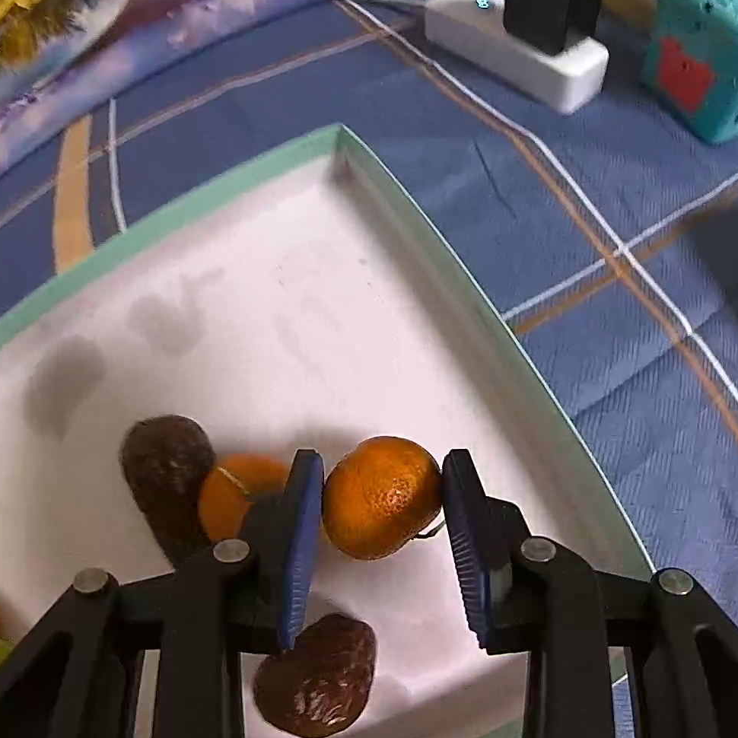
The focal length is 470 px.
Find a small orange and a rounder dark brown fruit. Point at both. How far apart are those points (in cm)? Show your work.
Small orange: at (381, 497), depth ≈ 10.8 cm
Rounder dark brown fruit: at (320, 682), depth ≈ 10.6 cm
Gap in the image plane ≈ 6.1 cm
Depth gap = 10.8 − 10.6 = 0.2 cm
Straight-line distance = √(gap in the image plane² + depth gap²) = √(6.1² + 0.2²) = 6.1 cm
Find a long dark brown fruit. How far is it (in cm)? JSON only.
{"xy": [166, 468], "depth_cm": 13.6}
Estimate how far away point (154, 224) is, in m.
0.183
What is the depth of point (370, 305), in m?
0.182
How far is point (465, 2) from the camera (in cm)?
23.3
